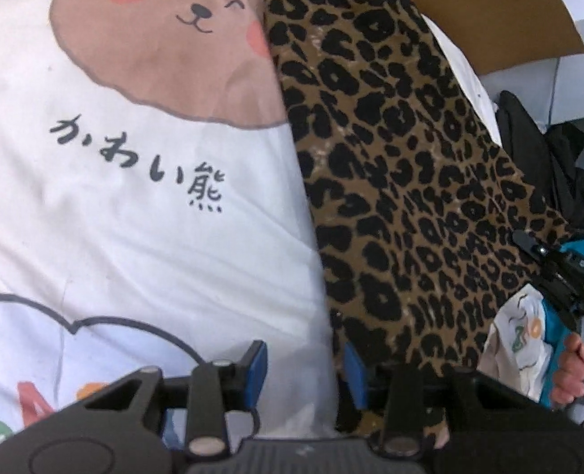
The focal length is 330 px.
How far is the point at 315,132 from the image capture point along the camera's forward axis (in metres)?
0.189

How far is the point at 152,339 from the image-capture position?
0.131 m

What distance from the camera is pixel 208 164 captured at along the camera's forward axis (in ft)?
0.515

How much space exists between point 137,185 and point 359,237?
0.122m

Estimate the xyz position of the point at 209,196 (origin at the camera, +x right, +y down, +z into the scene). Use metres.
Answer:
(-0.040, -0.019, 0.156)

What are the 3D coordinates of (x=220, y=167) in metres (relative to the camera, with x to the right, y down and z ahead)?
(-0.036, -0.035, 0.160)

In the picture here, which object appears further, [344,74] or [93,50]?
[344,74]

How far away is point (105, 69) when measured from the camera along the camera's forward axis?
0.129 meters

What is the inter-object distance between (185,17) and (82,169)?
0.348 feet

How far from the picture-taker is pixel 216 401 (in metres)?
0.074

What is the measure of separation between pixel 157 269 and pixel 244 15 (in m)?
0.163

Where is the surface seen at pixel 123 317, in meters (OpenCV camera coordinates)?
(-0.072, 0.033, 0.125)

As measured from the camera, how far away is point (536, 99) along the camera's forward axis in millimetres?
409

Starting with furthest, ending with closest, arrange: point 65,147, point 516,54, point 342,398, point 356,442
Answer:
point 516,54 > point 342,398 > point 65,147 > point 356,442

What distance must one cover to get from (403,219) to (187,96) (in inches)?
6.22

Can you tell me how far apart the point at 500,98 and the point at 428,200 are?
340 millimetres

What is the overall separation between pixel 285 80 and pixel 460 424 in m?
0.191

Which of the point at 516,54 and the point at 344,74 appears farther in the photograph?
the point at 516,54

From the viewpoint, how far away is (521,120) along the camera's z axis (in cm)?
41.4

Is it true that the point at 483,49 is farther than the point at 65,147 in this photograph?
Yes

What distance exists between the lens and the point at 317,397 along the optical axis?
0.577 ft

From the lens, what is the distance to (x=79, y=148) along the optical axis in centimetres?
12.1

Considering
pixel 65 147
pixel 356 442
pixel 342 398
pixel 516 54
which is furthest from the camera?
pixel 516 54
